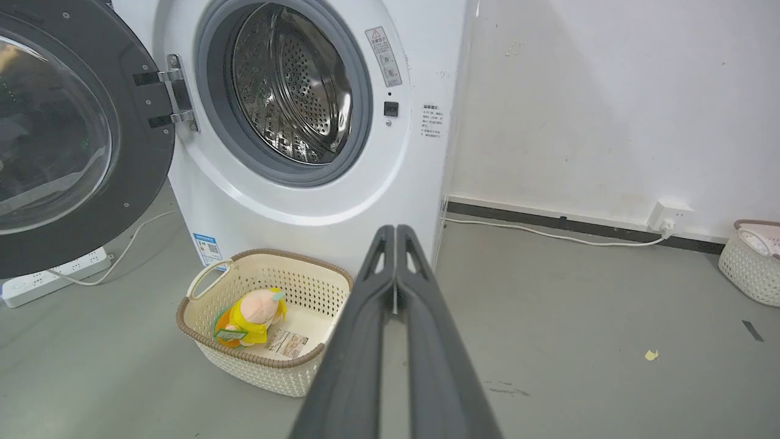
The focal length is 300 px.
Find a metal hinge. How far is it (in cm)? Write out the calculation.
Position in the image: (172, 77)
Opposite edges: (166, 57), (185, 125)
Apparent size = √((185 − 166)² + (125 − 57)²) = 71 px
Real size ≈ 12.3 cm
Depth = focal length × real size ÷ apparent size = 300 × 12.3 ÷ 71 = 52.0 cm
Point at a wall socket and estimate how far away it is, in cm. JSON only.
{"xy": [667, 211], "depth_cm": 87.8}
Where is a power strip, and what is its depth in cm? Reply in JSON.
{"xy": [93, 263], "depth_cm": 81.6}
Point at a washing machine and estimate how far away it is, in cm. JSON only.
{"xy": [275, 101], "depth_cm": 73.3}
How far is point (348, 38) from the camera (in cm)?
43.0
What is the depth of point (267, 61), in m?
0.665
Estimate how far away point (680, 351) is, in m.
0.639
